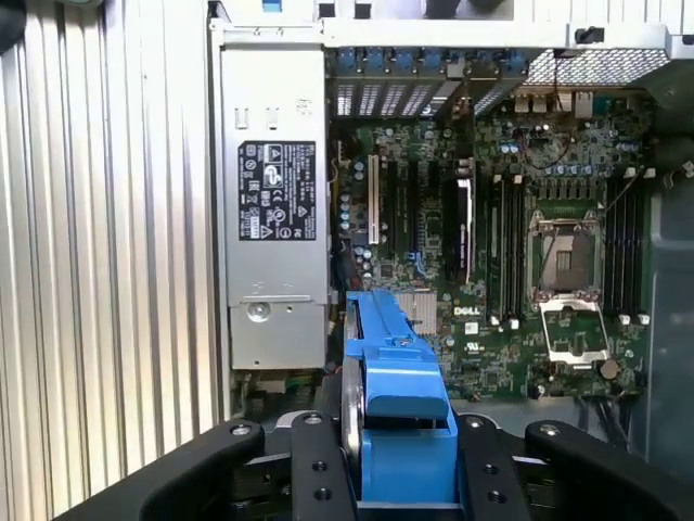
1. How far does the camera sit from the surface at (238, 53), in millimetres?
That's 268 millimetres.
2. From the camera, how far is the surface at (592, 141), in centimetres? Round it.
Looks like 42 centimetres.
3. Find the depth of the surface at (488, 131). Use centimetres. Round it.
Its depth is about 42 centimetres.
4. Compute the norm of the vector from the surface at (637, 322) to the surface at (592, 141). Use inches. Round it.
It comes to 7 inches.
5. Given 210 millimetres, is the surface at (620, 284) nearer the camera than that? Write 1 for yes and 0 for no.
0
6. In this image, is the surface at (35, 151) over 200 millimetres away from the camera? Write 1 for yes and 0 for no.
1
